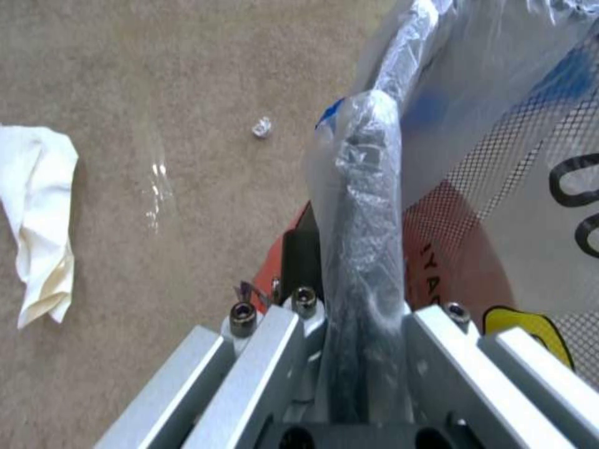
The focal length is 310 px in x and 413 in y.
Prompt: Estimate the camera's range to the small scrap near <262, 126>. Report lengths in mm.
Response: 532 millimeters.

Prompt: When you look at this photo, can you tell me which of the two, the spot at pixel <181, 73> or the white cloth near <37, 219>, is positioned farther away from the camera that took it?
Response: The spot at pixel <181, 73> is the more distant one.

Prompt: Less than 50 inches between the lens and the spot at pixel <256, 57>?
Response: Yes

